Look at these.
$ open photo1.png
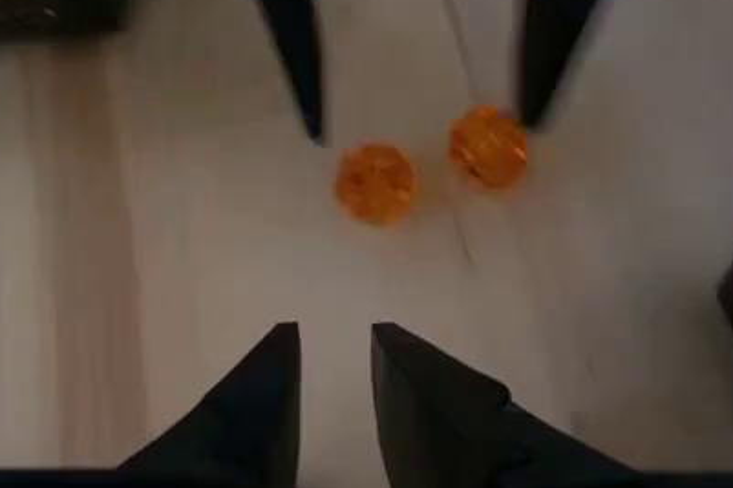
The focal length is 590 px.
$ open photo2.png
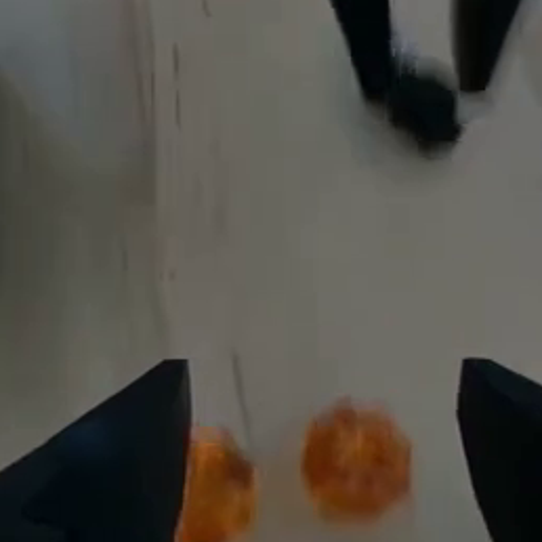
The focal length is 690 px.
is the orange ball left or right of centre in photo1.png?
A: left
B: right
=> B: right
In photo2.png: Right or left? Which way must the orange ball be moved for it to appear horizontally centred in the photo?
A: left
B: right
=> A: left
